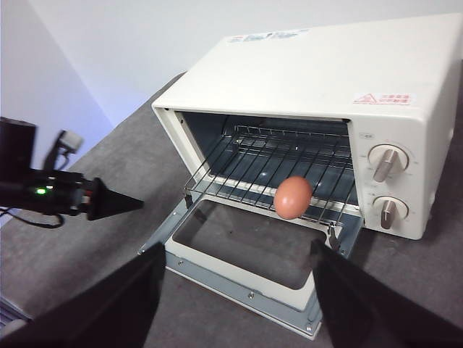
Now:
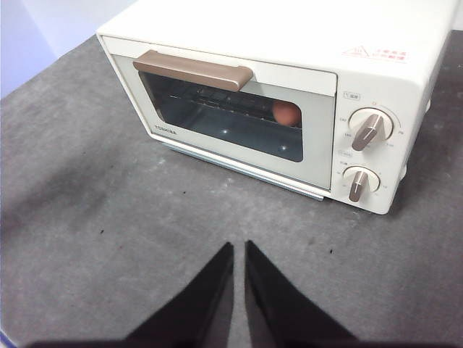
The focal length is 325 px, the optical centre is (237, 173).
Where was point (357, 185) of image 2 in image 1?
[386, 213]
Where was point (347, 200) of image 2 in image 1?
[380, 228]
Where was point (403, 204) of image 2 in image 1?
[439, 229]
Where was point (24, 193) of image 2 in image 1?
[95, 244]
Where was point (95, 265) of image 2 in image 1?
hidden
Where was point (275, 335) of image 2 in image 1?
on the gripper
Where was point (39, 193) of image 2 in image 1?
[107, 243]
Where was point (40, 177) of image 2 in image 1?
[108, 229]
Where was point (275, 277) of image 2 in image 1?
on the gripper
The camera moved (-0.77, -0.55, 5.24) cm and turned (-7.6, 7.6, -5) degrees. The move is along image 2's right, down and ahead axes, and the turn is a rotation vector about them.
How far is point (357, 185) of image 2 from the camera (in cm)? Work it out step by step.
Match in image 1: (386, 213)
Lens distortion: small
With the camera's turn undone = (386, 213) rotated by (7.6, -7.6, 5) degrees = (333, 179)
Disparity in x = 333 - 357 = -24 px
Pixels from centre = 333 - 237 = 96 px
Depth = (focal length · move right - pixels from centre · move ahead) / disparity = (325 · (-0.77) - 96 · 5.24) / (-24) = (-250.25 - 503.04) / (-24) = -753.29 / (-24) = 31.4 cm
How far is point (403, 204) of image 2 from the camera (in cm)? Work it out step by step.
Match in image 1: (439, 229)
Lens distortion: small
With the camera's turn undone = (439, 229) rotated by (7.6, -7.6, 5) degrees = (378, 197)
Disparity in x = 378 - 403 = -25 px
Pixels from centre = 378 - 237 = 141 px
Depth = (focal length · move right - pixels from centre · move ahead) / disparity = (325 · (-0.77) - 141 · 5.24) / (-25) = (-250.25 - 738.84) / (-25) = -989.09 / (-25) = 39.6 cm
